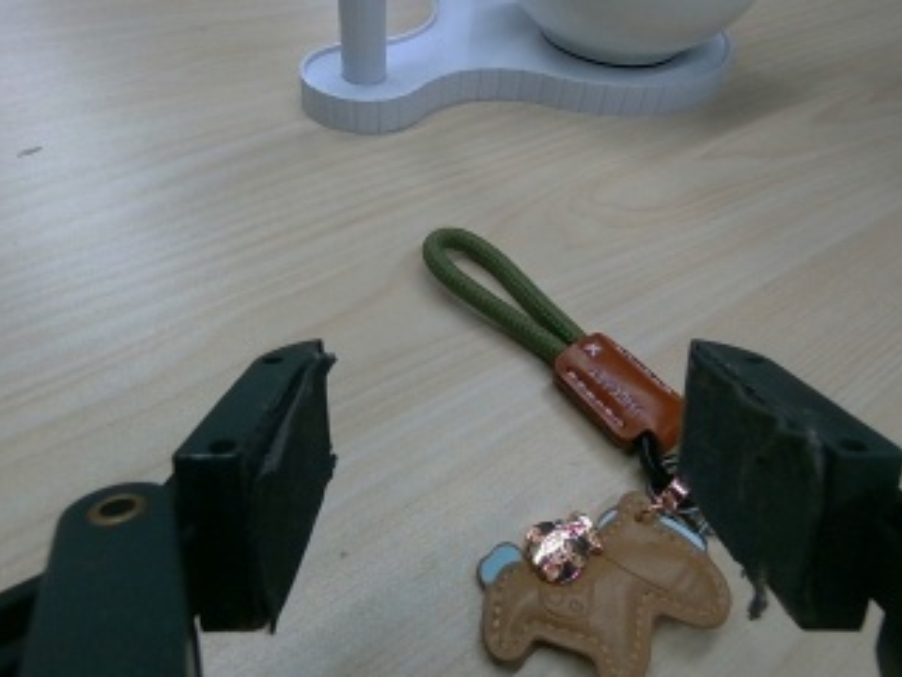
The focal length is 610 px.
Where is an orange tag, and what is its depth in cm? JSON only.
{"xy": [621, 393], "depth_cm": 17.2}
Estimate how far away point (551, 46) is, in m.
0.310
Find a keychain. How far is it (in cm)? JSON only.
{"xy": [579, 590], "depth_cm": 13.9}
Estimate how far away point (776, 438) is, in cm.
7.5
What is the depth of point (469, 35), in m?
0.311
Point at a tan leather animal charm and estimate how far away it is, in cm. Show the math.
Location: (649, 579)
Endpoints: (485, 644), (705, 556)
Size in pixels = sqrt((705 - 485)^2 + (644 - 556)^2) = 237 px
Physical size: about 5.6 cm
Distance from the camera = focal length * physical size / size in pixels = 610 * 5.6 / 237 = 14.4 cm
